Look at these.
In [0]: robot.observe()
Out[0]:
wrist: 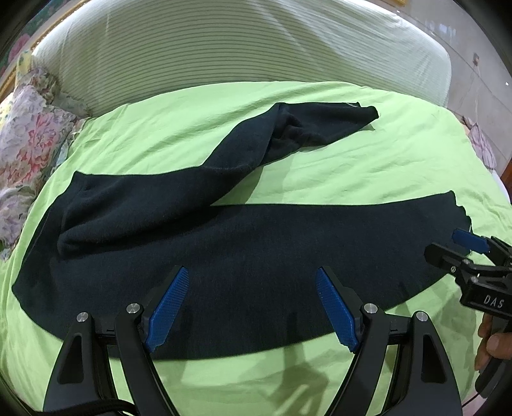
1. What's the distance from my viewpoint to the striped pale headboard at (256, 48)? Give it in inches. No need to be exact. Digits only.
13
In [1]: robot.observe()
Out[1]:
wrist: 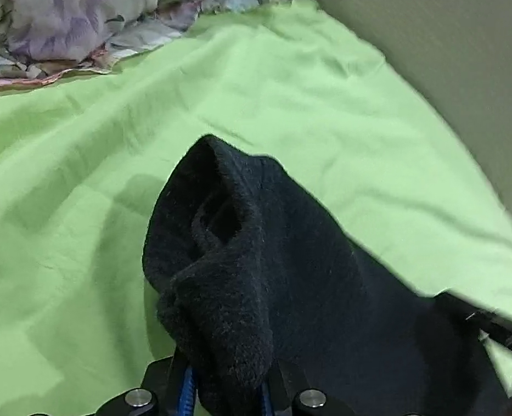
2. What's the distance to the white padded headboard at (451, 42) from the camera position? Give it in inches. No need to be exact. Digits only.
18
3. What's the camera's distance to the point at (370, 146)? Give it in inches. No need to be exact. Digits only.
15
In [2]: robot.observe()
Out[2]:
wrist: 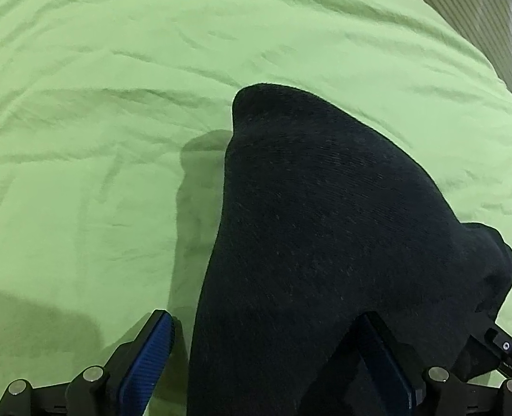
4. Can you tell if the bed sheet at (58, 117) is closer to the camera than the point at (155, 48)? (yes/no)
Yes
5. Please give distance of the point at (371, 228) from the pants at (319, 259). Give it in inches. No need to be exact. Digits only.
1
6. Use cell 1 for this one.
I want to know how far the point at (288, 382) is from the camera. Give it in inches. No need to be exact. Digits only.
3
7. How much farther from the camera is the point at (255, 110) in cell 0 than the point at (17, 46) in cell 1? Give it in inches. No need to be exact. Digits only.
8
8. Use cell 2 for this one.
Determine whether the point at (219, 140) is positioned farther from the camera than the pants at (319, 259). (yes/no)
Yes
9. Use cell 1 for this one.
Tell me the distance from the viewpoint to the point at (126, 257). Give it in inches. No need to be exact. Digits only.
6
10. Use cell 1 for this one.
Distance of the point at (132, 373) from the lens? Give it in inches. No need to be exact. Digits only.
5
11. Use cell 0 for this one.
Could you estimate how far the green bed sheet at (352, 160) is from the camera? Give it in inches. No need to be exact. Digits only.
11
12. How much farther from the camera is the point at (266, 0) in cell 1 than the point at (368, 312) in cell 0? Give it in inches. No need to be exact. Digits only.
10
